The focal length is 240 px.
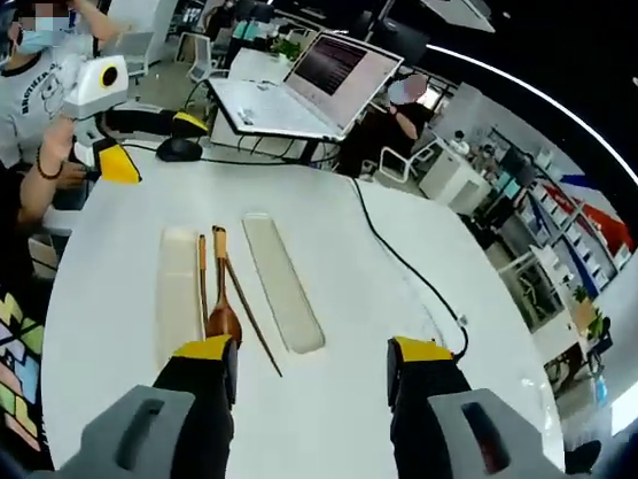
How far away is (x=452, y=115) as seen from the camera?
14.836 ft

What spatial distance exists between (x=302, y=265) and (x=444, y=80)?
6.312 metres

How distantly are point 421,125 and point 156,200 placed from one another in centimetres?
191.0

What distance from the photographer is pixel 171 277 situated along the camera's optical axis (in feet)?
0.858

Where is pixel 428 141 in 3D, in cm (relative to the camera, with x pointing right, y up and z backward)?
(98.2, 85.9, -187.2)

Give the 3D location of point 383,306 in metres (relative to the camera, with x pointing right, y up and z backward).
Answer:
(0.110, -0.113, -0.389)

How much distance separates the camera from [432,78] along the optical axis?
445.4 cm

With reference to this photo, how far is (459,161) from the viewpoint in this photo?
8.976 feet

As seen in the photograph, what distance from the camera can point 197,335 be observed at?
232 mm

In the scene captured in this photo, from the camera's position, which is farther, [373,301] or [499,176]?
[499,176]

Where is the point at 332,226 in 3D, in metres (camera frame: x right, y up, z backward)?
(0.026, 0.025, -0.479)

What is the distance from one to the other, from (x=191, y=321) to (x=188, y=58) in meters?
5.196

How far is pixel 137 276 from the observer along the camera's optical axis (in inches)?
9.33

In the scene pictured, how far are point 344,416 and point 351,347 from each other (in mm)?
100

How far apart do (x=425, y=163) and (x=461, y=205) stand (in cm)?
91.2

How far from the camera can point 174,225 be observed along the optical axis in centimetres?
31.5

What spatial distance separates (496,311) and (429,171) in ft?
9.943

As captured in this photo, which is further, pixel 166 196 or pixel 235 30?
pixel 235 30

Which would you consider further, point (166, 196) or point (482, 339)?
point (482, 339)

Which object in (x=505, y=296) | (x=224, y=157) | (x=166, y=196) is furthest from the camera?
(x=505, y=296)

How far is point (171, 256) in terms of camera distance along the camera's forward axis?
0.920ft

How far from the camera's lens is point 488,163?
337.3cm

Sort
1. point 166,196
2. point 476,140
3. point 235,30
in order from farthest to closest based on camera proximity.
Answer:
1. point 476,140
2. point 235,30
3. point 166,196
